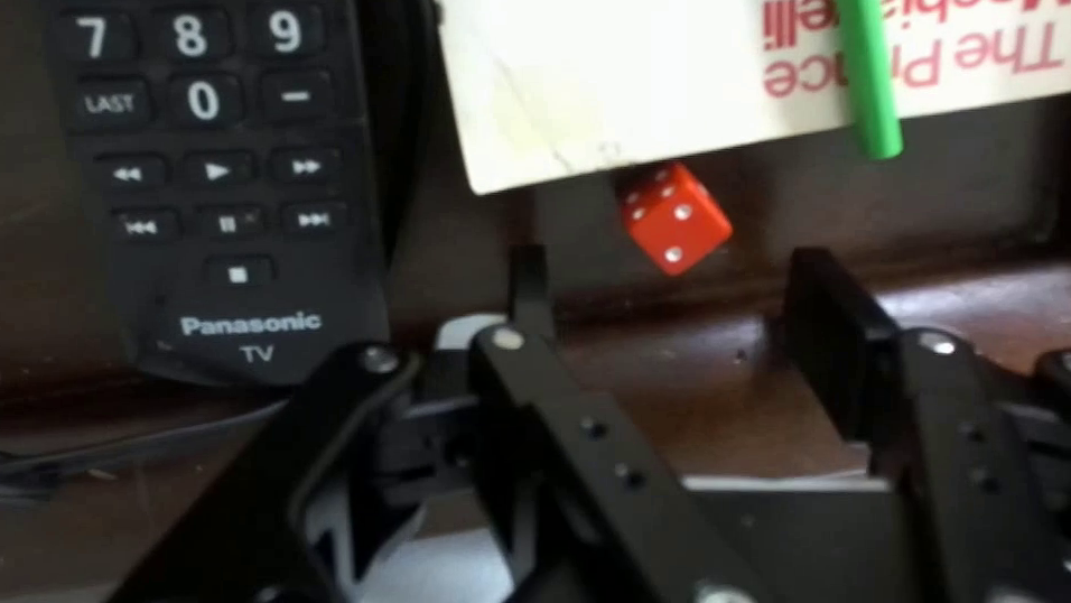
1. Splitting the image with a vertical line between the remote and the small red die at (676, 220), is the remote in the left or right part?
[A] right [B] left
B
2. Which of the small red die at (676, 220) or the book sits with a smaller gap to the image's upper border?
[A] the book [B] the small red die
A
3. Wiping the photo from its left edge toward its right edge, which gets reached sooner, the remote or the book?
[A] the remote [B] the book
A
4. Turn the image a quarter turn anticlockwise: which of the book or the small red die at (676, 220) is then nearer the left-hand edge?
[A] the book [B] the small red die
A
